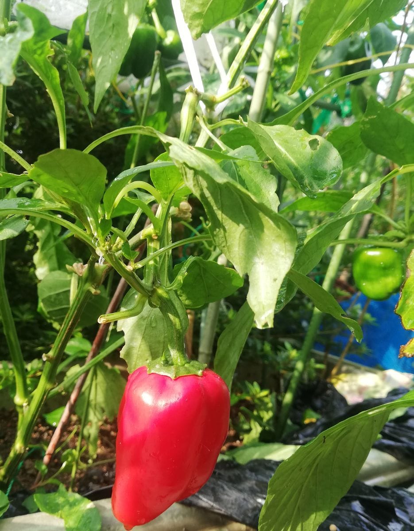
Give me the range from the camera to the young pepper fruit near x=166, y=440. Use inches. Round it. 11 in
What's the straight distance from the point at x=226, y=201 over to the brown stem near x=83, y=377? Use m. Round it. 0.29 m
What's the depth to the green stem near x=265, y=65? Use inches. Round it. 18 in
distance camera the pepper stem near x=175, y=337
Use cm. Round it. 30 cm
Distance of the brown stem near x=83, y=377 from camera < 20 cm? no
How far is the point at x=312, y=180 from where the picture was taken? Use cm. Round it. 26 cm
